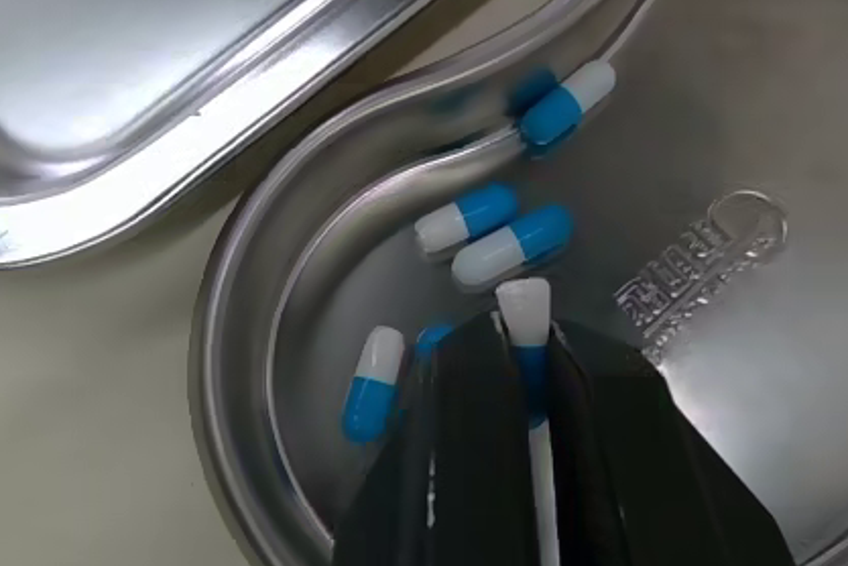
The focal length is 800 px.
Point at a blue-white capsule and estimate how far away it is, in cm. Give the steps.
Pixel: (371, 400)
Edge pixels: (356, 442), (393, 330)
Size in the image = sqrt((393 - 356)^2 + (442 - 330)^2) = 118 px
Physical size: about 2.1 cm
Depth = focal length * physical size / size in the image = 800 * 2.1 / 118 = 14.2 cm
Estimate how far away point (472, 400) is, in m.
0.075
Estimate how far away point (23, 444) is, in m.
0.148
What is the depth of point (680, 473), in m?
0.069
